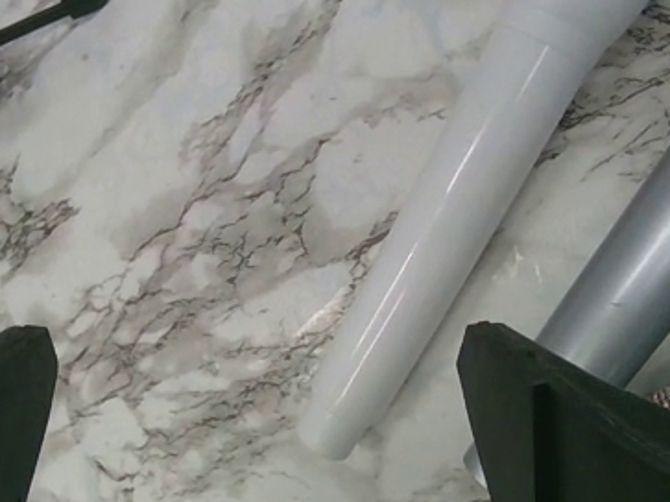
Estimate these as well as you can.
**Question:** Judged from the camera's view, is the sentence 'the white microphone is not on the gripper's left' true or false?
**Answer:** true

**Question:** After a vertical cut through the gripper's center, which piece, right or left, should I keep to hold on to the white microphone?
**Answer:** right

